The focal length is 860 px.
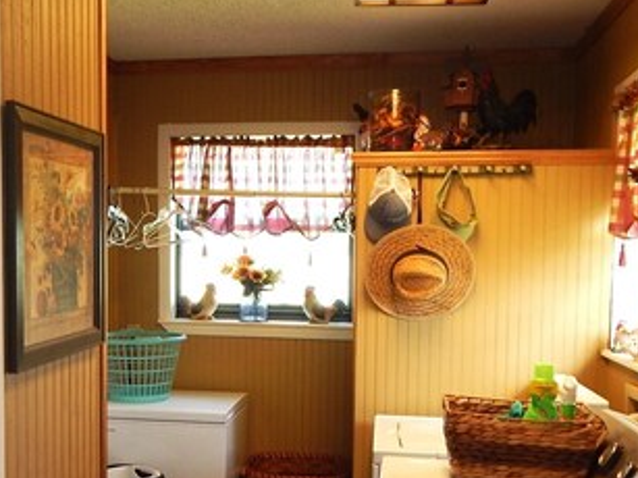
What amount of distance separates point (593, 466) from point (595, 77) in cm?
181

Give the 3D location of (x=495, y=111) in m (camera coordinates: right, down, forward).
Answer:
(0.67, -0.48, 3.47)

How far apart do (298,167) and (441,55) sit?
800 millimetres

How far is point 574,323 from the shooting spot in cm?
322

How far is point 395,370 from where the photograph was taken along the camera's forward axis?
10.7 ft

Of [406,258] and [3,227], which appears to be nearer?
[3,227]

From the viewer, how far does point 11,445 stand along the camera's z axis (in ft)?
4.42

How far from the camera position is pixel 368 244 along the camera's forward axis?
10.6 ft

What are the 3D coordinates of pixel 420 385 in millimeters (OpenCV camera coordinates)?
(381, 557, 3256)

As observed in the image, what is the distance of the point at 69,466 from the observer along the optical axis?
1.63m

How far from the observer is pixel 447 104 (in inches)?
138

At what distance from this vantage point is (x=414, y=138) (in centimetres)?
341

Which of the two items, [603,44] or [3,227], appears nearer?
[3,227]

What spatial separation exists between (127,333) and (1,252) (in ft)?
8.59

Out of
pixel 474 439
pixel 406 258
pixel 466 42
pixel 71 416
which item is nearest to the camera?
pixel 71 416

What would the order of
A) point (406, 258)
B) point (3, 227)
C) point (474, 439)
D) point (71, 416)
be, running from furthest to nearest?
point (406, 258), point (474, 439), point (71, 416), point (3, 227)

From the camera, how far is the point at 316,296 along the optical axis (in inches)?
159

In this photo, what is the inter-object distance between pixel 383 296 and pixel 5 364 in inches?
80.0

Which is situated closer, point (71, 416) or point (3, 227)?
point (3, 227)

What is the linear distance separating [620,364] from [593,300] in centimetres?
34

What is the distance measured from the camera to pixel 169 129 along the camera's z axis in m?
4.14

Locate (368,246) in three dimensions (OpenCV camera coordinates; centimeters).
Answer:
(18, 3, 322)

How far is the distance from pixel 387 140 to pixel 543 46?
3.18ft
